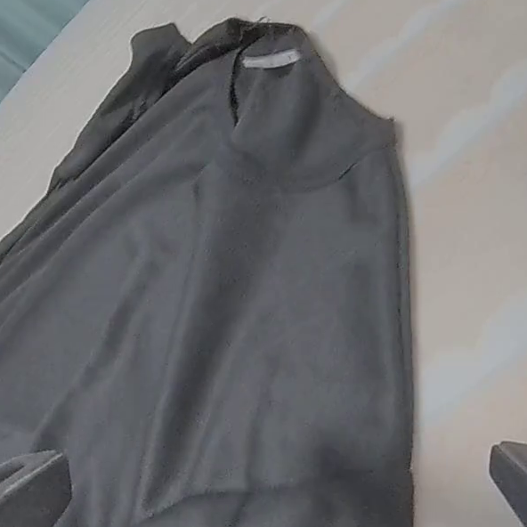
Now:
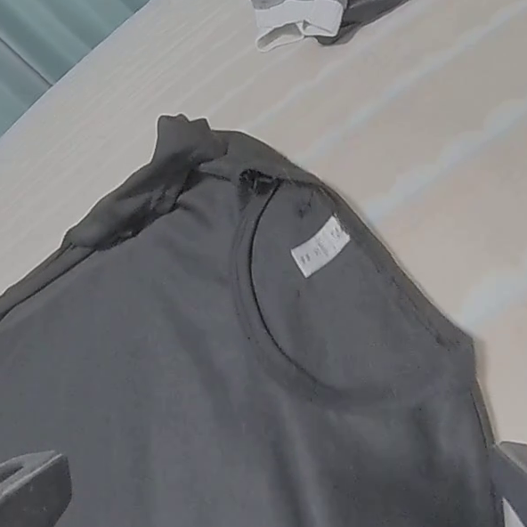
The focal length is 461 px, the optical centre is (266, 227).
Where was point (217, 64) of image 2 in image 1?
[186, 6]
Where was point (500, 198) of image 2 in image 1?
[462, 49]
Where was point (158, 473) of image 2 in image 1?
[156, 365]
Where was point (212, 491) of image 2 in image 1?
[209, 368]
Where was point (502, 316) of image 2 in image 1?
[475, 144]
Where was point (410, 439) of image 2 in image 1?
[399, 267]
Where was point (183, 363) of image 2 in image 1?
[173, 260]
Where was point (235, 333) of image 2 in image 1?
[220, 220]
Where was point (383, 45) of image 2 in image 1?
out of view
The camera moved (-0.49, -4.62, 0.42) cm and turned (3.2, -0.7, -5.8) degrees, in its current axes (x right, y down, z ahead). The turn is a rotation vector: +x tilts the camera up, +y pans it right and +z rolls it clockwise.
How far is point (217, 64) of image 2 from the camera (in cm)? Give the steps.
Match in image 1: (186, 6)
Lens distortion: too large to triangulate
Estimated depth ≈ 49.2 cm
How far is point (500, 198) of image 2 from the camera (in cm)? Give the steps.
Match in image 1: (462, 49)
Lens distortion: too large to triangulate
Estimated depth ≈ 18.7 cm
